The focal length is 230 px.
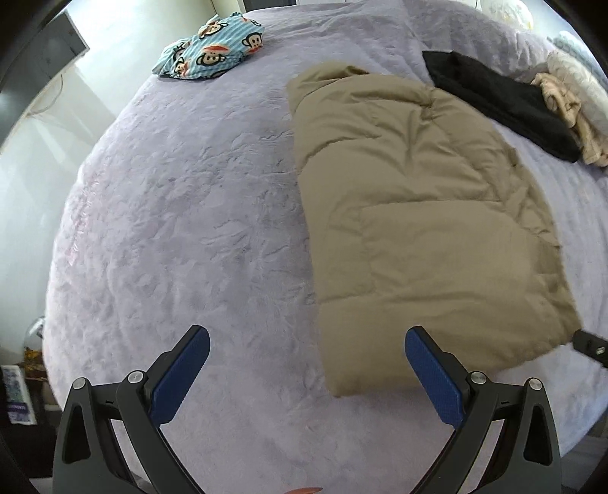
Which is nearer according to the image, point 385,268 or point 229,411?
point 385,268

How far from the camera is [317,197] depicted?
17.7 centimetres

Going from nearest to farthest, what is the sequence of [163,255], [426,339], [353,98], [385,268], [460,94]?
[426,339]
[385,268]
[353,98]
[163,255]
[460,94]

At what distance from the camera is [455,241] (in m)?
0.13

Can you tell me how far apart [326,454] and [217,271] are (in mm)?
232

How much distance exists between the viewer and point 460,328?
0.367ft

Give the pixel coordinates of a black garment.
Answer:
(502, 103)

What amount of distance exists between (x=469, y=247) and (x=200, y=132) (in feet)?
1.36

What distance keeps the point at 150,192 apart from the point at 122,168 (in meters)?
0.14

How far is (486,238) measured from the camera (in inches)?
4.99

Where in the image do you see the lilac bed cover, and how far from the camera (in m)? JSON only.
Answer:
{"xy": [182, 228], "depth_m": 0.275}

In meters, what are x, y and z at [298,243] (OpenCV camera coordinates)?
(-0.007, -0.017, 0.250)

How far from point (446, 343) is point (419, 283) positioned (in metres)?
0.04

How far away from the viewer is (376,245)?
14.2cm

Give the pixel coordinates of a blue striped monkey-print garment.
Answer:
(209, 48)

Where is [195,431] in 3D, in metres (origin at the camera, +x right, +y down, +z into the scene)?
(-0.125, 0.198, 0.190)

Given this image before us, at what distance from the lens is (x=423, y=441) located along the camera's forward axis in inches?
6.47

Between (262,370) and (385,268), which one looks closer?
(385,268)

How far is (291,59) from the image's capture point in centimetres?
41.1

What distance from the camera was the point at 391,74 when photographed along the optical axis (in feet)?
1.19

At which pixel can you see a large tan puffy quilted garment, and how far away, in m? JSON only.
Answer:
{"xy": [418, 213], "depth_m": 0.142}
